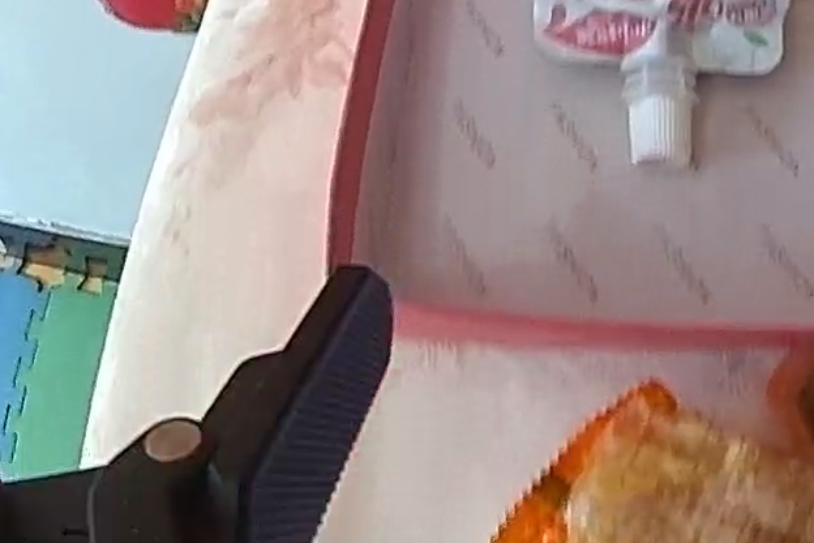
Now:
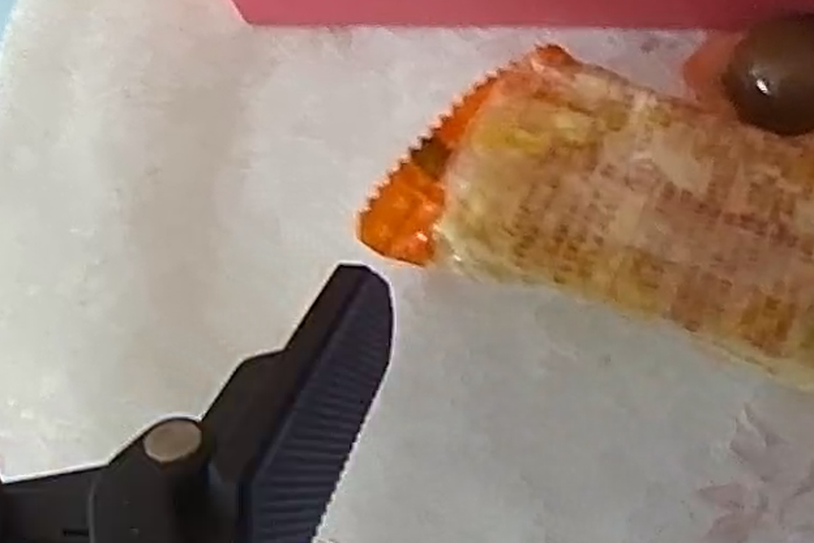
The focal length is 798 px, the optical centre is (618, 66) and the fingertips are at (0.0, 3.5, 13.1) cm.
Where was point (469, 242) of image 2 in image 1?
out of view
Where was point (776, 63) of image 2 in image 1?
out of view
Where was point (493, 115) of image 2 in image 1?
[607, 459]
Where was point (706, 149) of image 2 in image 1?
[789, 489]
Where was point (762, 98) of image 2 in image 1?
out of view
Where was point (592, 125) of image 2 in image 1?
[693, 469]
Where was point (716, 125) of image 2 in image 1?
[798, 467]
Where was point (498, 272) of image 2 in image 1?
out of view
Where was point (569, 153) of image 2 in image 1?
[673, 493]
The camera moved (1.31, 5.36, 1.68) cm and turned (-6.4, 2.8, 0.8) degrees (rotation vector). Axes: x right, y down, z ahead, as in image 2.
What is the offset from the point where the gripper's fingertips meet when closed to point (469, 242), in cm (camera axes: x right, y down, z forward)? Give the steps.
Match in image 1: out of view, so can't triangulate
Depth ~ 12.6 cm
Right of the camera = (x - centre x) * depth / focal length = (469 - 618) * 12.6 / 798 = -2.4 cm
Down from the camera = (y - centre y) * depth / focal length = (242 - 66) * 12.6 / 798 = 2.8 cm
From the fingertips = (right, down, depth) - fingertips = (-2.4, 2.8, 12.6) - (0.0, 3.5, 13.1) = (-2.4, -0.7, -0.5) cm
Between the fingers? maybe
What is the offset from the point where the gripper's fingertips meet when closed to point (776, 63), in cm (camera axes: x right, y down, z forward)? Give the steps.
Match in image 1: out of view, so can't triangulate
Depth ~ 15.1 cm
Right of the camera = (x - centre x) * depth / focal length = (776 - 618) * 15.1 / 798 = 3.0 cm
Down from the camera = (y - centre y) * depth / focal length = (63 - 66) * 15.1 / 798 = -0.1 cm
From the fingertips = (right, down, depth) - fingertips = (3.0, -0.1, 15.1) - (0.0, 3.5, 13.1) = (3.0, -3.6, 2.0) cm
Between the fingers? no
